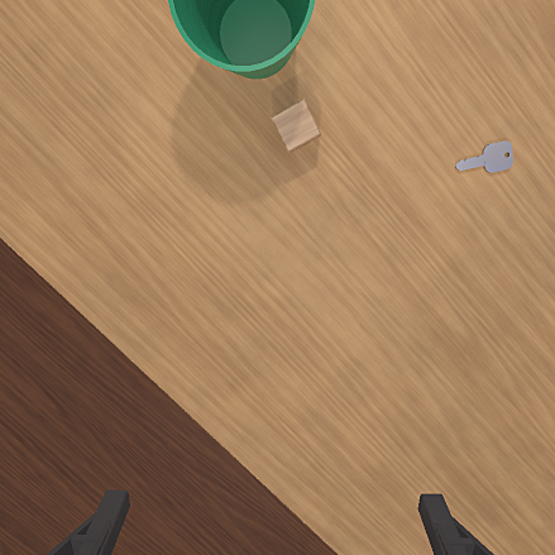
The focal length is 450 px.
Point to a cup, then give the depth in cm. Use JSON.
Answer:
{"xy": [242, 6], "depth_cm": 35.5}

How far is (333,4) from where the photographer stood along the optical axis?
1.165 ft

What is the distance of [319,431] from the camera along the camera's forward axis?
43.2 centimetres

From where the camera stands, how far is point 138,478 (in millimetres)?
1299

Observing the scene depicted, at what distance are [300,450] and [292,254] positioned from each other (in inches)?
7.67

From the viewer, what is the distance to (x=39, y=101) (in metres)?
0.381

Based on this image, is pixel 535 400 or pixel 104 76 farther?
pixel 535 400

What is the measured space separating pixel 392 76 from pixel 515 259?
183 millimetres

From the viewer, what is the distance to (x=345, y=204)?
385 millimetres

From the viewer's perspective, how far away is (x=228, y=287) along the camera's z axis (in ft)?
1.332

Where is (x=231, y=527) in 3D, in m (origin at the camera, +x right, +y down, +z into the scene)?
(-0.137, 0.753, 1.320)

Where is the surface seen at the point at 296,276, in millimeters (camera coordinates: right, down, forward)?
(17, 0, 401)

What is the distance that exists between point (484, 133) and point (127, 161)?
29.2 cm

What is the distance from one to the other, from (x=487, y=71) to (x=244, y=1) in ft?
0.630

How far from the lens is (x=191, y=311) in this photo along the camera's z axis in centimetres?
41.2

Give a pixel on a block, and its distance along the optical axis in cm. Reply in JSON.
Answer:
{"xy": [296, 125], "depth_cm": 34.7}

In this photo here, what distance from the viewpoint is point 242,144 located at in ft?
1.246

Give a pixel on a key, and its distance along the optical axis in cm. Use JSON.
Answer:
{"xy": [489, 158], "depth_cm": 36.9}
